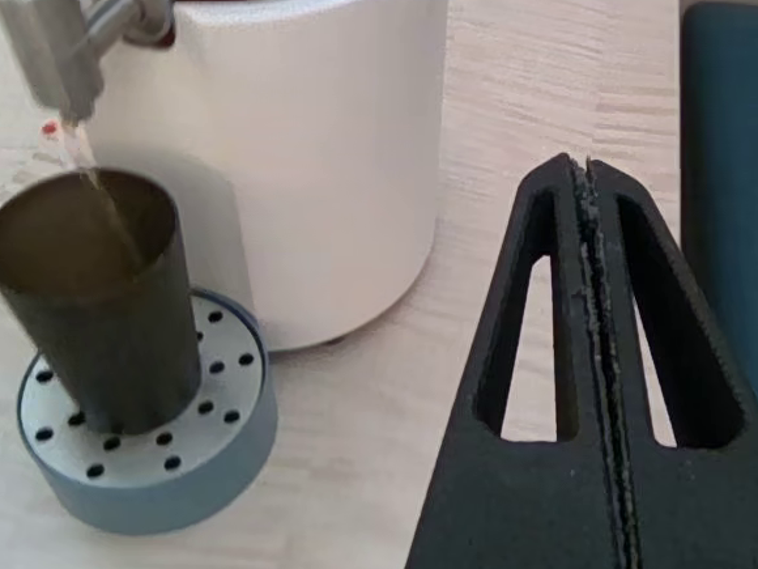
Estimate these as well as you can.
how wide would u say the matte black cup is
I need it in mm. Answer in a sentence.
From the image, the width of the matte black cup is estimated at 69 millimetres.
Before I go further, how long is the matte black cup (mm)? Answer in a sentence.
The physical length of the matte black cup comes to roughly 125 millimetres.
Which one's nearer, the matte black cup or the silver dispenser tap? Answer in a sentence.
Of the matte black cup and the silver dispenser tap, the one in front from the camera's view is the silver dispenser tap.
